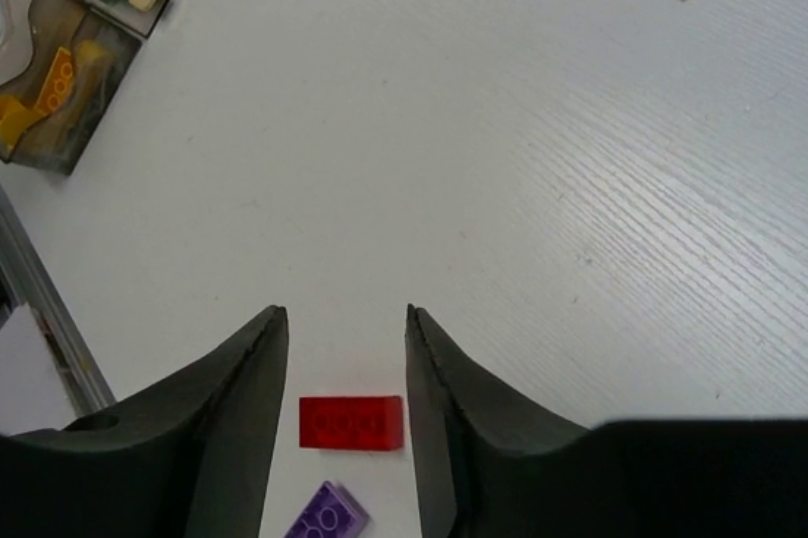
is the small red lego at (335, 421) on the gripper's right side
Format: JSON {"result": false}
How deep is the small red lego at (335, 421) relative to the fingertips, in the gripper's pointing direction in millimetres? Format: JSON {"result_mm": 65}
